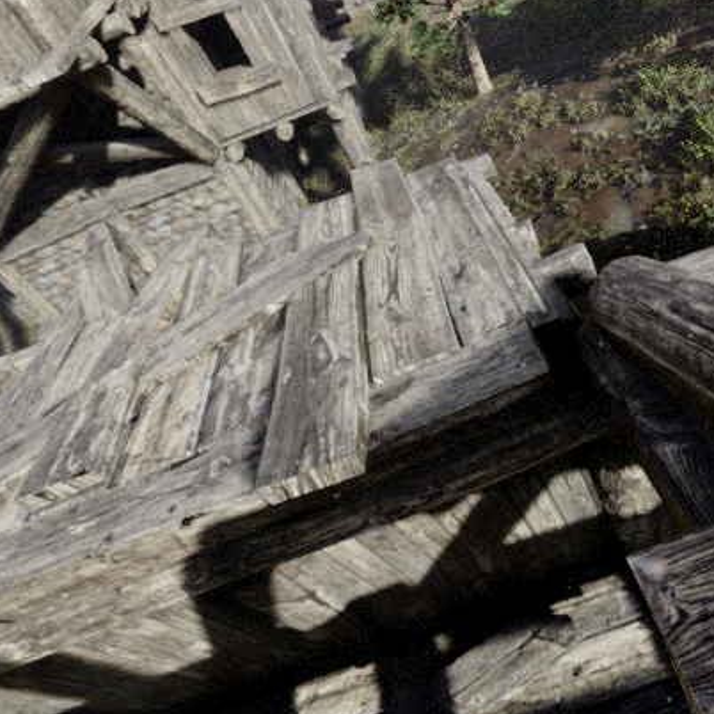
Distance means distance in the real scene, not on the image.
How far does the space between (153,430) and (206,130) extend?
7.90 meters

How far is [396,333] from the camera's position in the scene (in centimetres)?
313

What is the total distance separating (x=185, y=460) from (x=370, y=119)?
13.5 m

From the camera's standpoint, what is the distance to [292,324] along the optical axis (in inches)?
141

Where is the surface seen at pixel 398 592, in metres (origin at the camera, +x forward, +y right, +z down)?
(4.50, 0.34, 1.70)

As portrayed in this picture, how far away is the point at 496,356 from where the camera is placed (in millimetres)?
2738

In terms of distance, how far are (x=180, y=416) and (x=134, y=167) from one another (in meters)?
8.29

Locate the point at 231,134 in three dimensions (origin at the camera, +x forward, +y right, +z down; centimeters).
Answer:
(1004, -223, -405)

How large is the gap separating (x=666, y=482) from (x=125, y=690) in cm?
443

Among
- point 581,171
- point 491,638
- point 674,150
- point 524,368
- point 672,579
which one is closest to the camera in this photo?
point 672,579

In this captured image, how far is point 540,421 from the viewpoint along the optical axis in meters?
2.89

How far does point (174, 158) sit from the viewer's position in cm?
992

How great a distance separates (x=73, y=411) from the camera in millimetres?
3837

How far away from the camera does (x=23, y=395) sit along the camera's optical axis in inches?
182

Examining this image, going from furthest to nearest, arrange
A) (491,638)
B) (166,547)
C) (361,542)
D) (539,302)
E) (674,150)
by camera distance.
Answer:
1. (674,150)
2. (491,638)
3. (361,542)
4. (166,547)
5. (539,302)

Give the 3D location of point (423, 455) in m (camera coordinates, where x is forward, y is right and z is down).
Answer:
(2.90, 0.35, 0.47)

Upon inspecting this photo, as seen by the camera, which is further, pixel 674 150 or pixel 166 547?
pixel 674 150

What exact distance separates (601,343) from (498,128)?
9898 mm

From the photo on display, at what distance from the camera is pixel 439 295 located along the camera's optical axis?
3258 millimetres

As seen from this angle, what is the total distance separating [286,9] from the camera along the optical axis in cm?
861

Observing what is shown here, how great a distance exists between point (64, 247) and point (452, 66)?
1007 cm

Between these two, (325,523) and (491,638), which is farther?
(491,638)
